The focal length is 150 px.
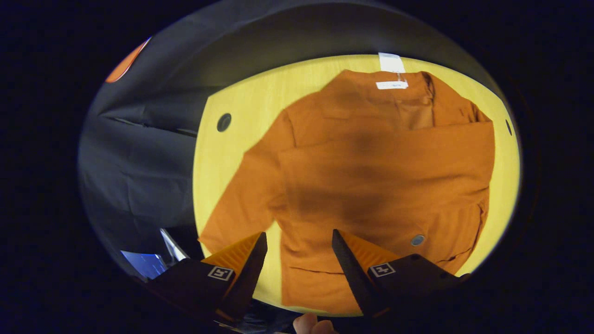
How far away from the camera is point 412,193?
155 mm

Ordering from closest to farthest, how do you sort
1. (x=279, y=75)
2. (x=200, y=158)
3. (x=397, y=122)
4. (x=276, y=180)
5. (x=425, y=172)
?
(x=425, y=172) < (x=397, y=122) < (x=276, y=180) < (x=279, y=75) < (x=200, y=158)

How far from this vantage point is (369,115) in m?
0.19

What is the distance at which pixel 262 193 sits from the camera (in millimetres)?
260

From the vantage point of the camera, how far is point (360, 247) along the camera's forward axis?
10.3 centimetres

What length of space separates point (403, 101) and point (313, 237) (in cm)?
29.4

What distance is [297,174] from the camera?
0.23 m

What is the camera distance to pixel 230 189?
0.30 metres

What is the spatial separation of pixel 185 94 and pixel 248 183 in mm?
423

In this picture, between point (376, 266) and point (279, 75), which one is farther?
point (279, 75)

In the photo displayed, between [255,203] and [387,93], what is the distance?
32.8 cm

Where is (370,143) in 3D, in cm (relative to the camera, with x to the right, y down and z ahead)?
(10.1, -4.3, 18.6)

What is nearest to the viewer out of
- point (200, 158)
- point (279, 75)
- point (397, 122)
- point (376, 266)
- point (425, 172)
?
point (376, 266)

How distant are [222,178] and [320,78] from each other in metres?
0.34

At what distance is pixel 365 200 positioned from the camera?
0.610 ft

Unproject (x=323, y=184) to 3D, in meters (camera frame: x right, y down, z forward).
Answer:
(0.037, 0.023, 0.210)

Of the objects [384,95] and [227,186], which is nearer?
[384,95]

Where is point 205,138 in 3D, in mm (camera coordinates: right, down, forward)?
(-274, -111, 374)

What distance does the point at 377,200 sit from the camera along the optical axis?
0.18 metres

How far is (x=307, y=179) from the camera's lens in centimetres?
22.1

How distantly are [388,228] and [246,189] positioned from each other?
0.26 metres

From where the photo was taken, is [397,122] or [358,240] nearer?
[358,240]

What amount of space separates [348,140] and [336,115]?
0.05 metres
